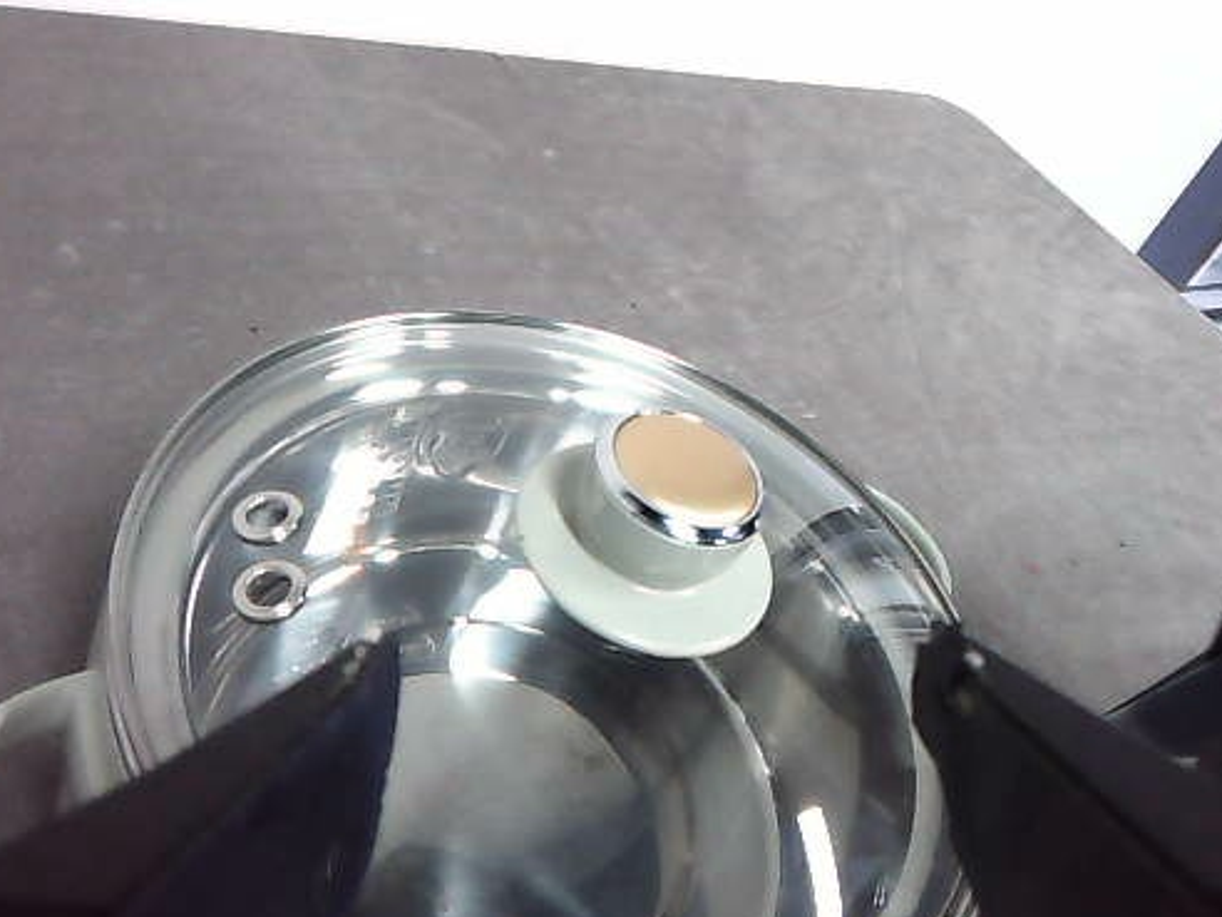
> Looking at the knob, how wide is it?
5.6 cm
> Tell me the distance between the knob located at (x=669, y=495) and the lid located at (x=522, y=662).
17.4 cm
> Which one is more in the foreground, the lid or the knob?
the knob
